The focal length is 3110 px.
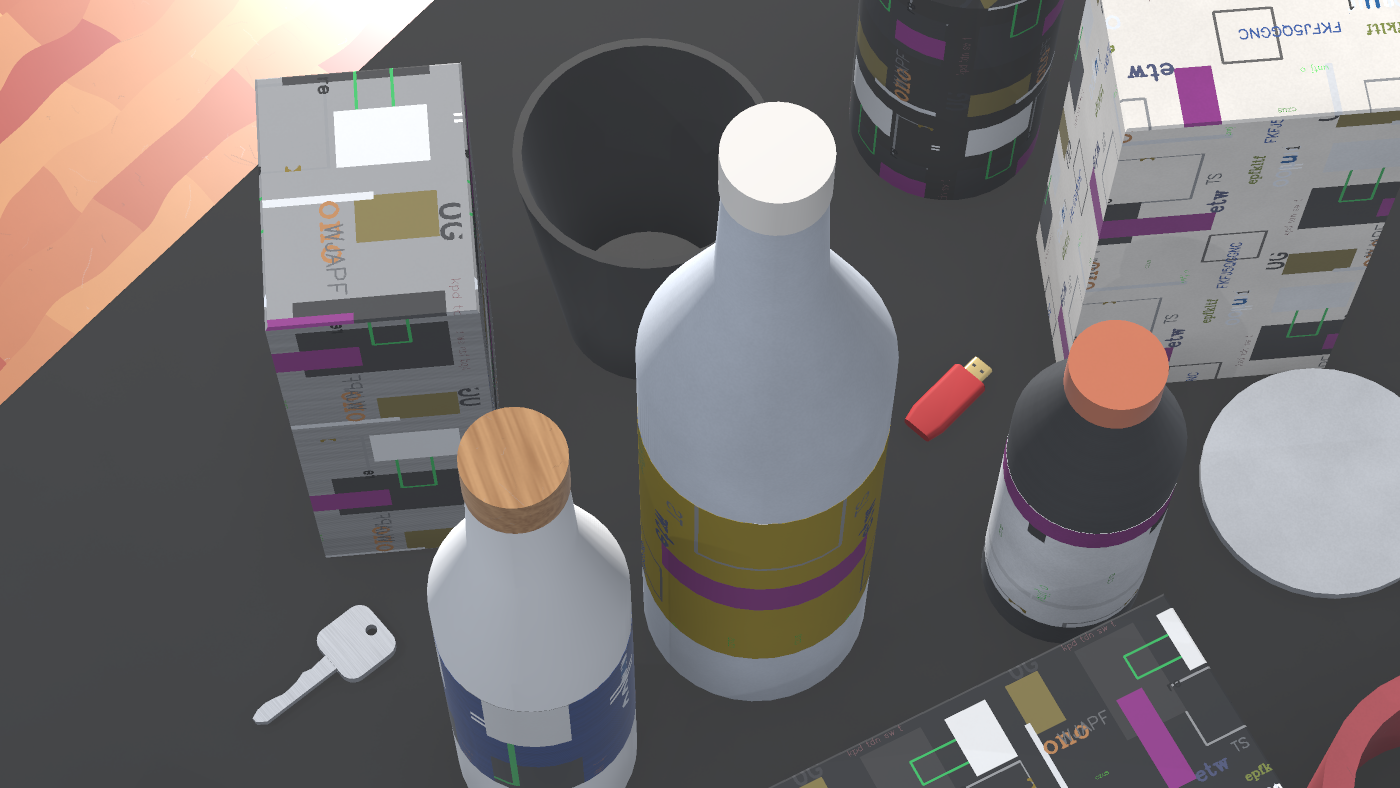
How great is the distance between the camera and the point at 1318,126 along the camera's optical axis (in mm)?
946

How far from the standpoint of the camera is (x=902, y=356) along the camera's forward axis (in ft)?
3.628

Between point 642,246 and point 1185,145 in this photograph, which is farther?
point 642,246

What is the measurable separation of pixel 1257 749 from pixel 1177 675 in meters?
0.033

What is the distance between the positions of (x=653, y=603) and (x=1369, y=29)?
11.58 inches

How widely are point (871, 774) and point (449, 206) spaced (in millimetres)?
214

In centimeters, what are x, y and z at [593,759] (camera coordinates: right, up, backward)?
(-3.4, -11.5, -98.1)

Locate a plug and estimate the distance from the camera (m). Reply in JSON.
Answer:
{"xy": [948, 399], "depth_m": 1.092}

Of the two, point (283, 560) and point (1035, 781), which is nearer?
point (1035, 781)

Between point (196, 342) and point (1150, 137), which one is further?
point (196, 342)

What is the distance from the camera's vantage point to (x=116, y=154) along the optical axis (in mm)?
1908

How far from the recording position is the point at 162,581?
3.501 ft

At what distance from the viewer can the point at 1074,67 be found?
101.7 centimetres

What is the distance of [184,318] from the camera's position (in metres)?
1.111

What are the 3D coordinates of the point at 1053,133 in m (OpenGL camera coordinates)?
(0.130, 0.096, -1.146)

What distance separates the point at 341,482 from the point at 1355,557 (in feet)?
1.138

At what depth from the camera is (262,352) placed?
1105 mm

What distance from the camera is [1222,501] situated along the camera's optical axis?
107.7cm

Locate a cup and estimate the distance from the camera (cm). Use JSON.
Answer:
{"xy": [624, 179], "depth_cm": 109.4}
